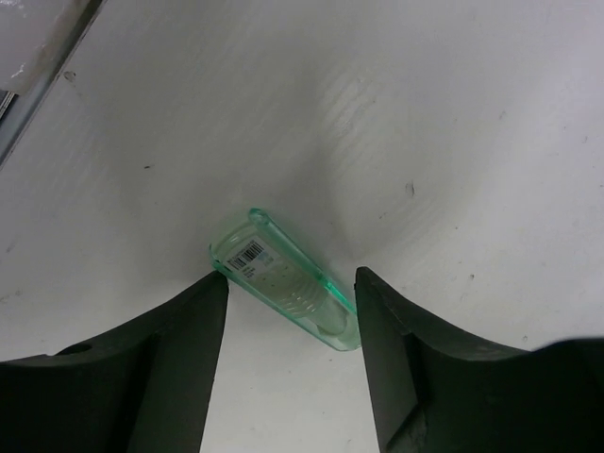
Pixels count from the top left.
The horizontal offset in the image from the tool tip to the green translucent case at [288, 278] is 0.1 centimetres left.
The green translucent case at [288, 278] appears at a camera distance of 15.0 centimetres.
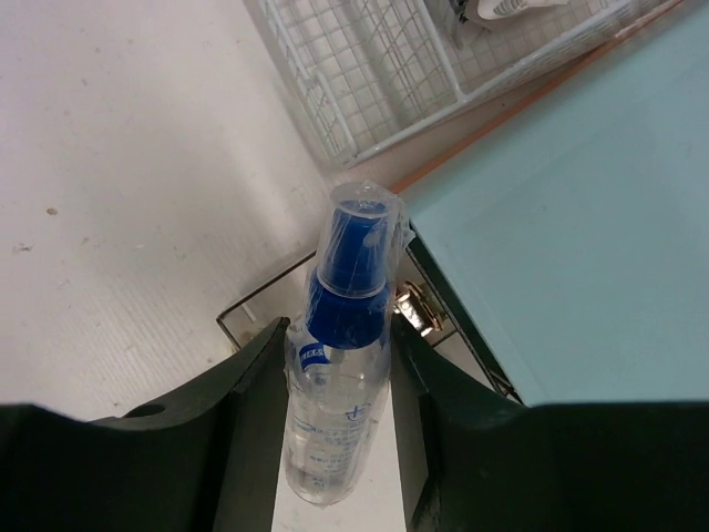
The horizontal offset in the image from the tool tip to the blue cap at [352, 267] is 0.4 centimetres right.
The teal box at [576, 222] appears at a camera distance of 15.5 centimetres.
